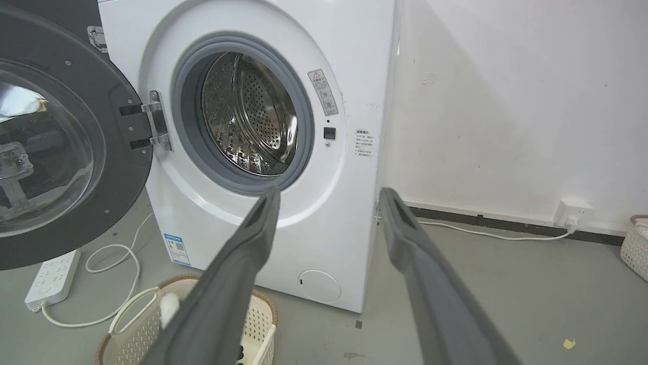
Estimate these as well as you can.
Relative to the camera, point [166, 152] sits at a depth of 24.0 in.
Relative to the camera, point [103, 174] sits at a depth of 19.6 in.
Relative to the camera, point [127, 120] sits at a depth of 20.2 in.
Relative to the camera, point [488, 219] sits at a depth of 38.2 in.
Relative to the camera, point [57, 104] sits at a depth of 15.8 in.
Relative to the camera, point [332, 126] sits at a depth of 18.0 in.
